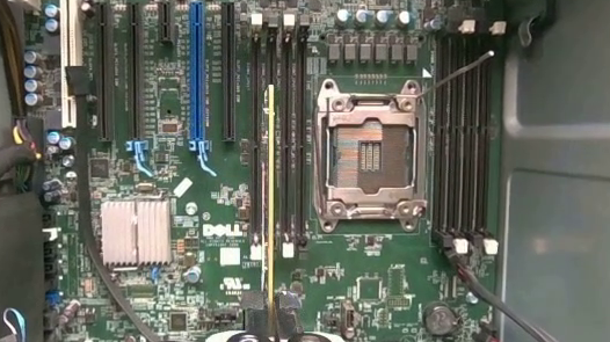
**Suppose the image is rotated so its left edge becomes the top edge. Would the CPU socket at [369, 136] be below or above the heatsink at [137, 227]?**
below

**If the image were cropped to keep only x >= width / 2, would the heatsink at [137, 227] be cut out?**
yes

